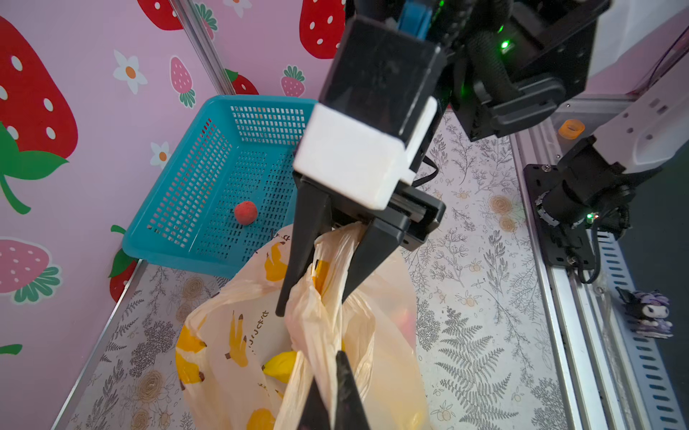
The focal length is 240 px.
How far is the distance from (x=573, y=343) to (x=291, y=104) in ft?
1.991

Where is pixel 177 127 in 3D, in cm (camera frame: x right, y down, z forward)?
(-36.8, -21.7, 56.3)

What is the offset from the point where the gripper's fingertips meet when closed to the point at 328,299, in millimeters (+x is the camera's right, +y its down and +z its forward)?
(-2, -13, 38)

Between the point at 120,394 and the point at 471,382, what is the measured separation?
21.17 inches

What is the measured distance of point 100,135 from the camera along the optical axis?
416mm

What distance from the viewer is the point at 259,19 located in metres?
0.539

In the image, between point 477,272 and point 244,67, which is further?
point 244,67

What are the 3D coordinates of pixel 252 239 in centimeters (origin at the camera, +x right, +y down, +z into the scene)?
(-16.2, 2.6, 47.4)

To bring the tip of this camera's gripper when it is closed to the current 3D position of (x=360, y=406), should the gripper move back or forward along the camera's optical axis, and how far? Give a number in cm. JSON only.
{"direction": "back", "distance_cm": 2.8}

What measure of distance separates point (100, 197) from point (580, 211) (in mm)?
801

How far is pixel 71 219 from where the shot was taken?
1.269ft

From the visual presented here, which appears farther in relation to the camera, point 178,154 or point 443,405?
point 178,154

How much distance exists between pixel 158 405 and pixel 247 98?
1.755 ft

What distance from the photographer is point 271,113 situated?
517mm

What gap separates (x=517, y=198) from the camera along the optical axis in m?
0.462

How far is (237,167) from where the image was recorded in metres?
0.563

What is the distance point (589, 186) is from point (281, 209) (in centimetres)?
49.2

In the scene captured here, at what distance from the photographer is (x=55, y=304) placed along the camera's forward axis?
37.4cm

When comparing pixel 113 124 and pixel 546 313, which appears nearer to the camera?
pixel 546 313

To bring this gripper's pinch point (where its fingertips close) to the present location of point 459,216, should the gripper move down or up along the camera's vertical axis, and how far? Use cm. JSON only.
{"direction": "up", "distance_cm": 6.6}

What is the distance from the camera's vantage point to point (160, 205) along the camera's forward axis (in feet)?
1.396

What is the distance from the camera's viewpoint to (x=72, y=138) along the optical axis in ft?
1.246

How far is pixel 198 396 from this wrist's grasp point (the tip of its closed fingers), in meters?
0.117

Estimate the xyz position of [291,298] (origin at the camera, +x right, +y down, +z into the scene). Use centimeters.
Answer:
(-2.3, 3.7, 13.1)

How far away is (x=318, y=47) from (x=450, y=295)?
0.575 m

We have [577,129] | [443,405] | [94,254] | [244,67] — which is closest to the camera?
[443,405]

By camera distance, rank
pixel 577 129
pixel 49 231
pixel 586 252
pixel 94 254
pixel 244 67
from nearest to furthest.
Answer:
pixel 49 231 < pixel 586 252 < pixel 94 254 < pixel 577 129 < pixel 244 67
